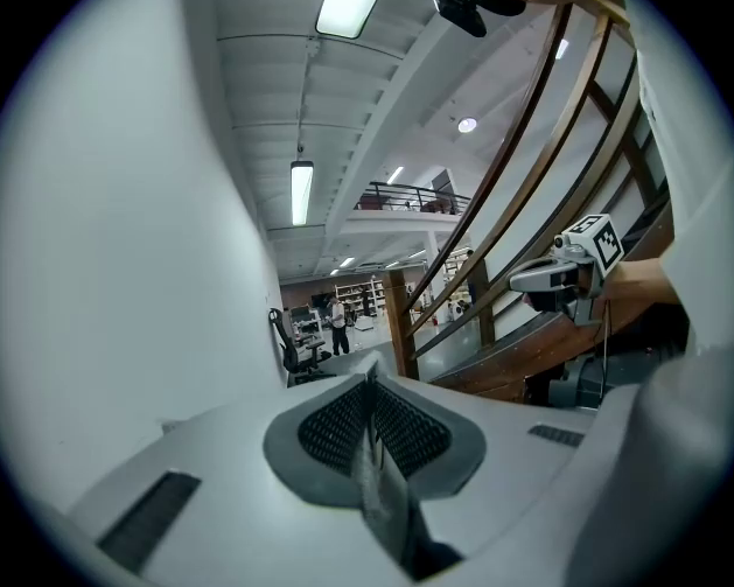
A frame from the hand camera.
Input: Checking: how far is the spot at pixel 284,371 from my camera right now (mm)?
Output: approx. 2169 mm
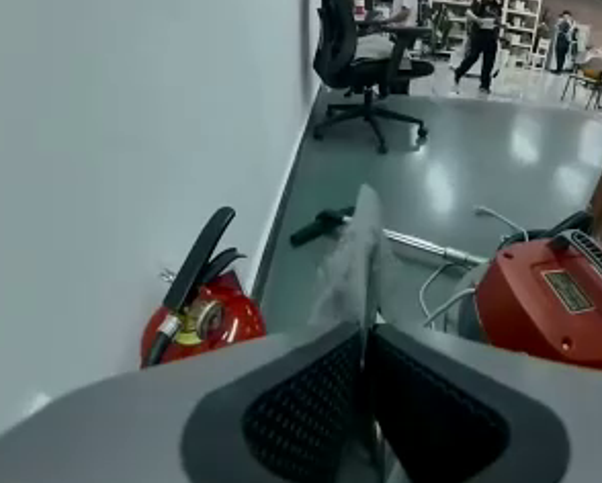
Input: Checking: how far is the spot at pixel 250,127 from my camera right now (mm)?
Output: approx. 697 mm
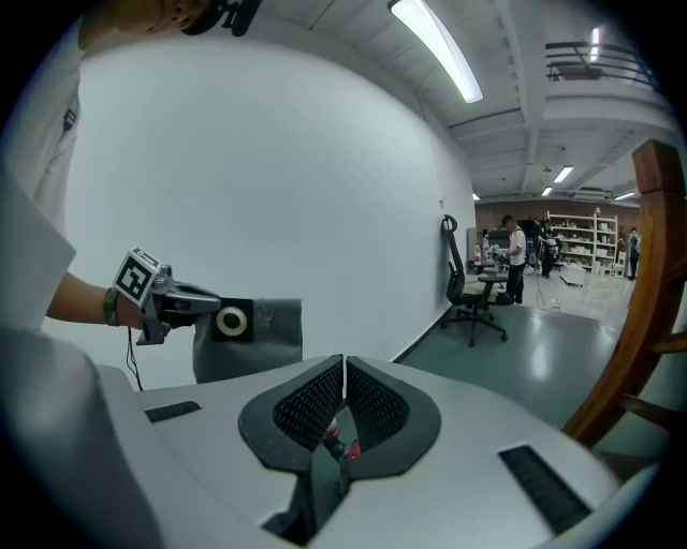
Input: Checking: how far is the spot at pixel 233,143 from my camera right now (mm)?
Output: approx. 401 mm
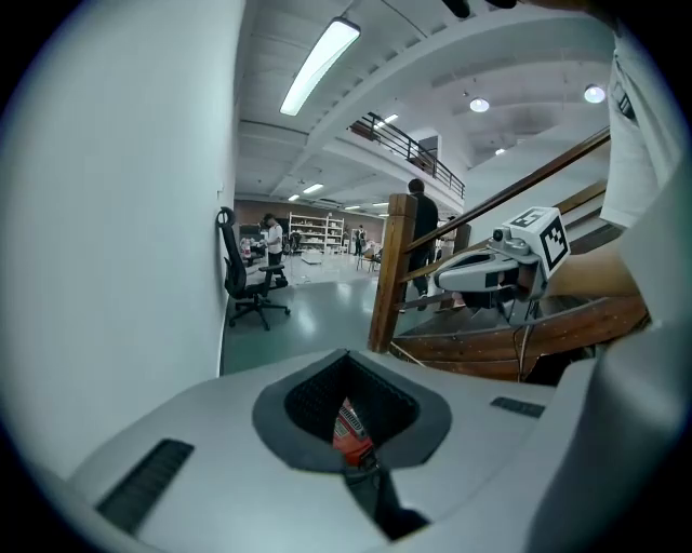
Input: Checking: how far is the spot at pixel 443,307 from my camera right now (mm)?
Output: approx. 2085 mm
